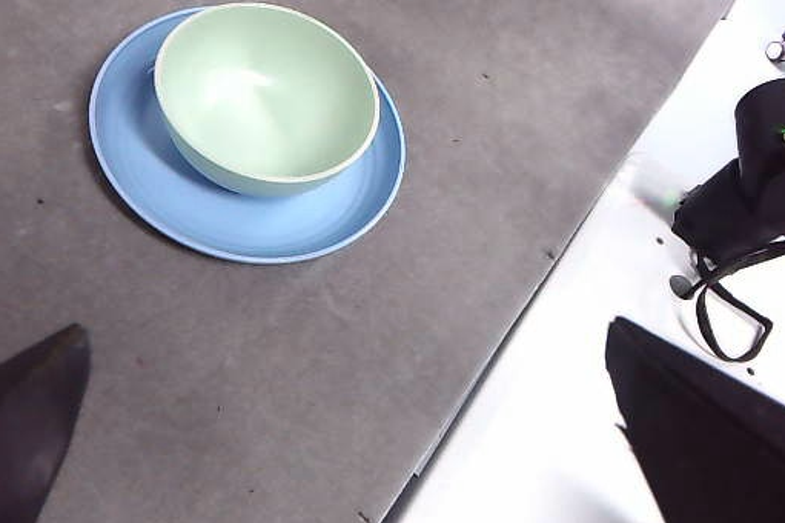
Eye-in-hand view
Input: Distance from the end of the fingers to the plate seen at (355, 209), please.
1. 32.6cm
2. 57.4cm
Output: 1. 32.6cm
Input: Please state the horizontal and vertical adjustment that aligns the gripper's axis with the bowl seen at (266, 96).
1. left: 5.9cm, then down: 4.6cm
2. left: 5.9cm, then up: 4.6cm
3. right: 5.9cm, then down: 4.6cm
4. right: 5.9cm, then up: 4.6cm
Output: 1. left: 5.9cm, then down: 4.6cm
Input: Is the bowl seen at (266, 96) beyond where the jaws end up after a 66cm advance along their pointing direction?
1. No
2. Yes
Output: 1. No
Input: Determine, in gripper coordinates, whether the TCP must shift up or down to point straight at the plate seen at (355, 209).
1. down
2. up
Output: 1. down
